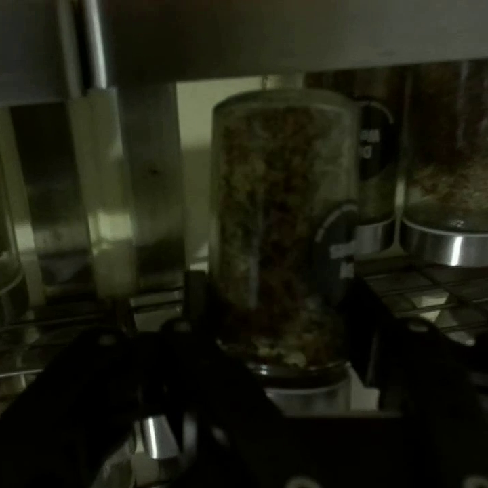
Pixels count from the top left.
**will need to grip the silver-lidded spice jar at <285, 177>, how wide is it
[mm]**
It's about 41 millimetres across.

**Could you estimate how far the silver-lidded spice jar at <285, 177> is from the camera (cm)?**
It's 13.9 centimetres away.

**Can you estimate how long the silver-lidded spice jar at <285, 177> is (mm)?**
About 82 millimetres.

